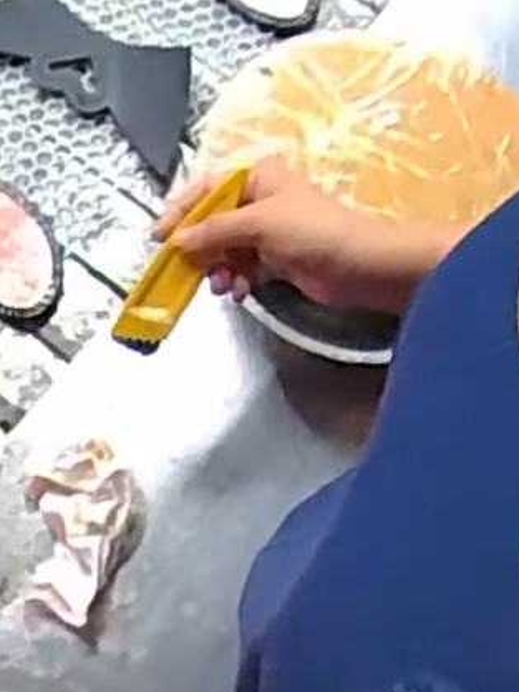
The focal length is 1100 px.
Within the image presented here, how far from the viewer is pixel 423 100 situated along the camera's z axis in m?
0.769

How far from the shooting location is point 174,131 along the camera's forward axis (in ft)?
2.788

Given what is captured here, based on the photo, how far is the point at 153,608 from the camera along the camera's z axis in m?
0.722

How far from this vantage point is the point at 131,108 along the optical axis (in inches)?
33.63

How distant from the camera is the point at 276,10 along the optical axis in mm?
895

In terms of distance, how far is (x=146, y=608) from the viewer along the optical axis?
2.367 ft

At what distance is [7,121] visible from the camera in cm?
85.2

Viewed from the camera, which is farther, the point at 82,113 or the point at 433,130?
the point at 82,113

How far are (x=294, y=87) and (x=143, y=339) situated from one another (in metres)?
0.232

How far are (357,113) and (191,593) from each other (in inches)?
13.57

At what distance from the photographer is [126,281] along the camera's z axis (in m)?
0.837

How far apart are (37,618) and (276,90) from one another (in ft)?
1.282

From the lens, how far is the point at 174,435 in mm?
752

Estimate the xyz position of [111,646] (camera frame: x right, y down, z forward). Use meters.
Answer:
(-0.096, 0.194, 0.712)

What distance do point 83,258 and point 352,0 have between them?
31.0cm

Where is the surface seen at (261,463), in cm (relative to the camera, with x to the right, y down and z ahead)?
(0.0, 8.0, 75.6)

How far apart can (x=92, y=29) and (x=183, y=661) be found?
500 mm

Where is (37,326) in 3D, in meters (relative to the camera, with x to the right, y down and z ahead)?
(-0.166, -0.015, 0.804)

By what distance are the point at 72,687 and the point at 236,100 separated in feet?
1.327
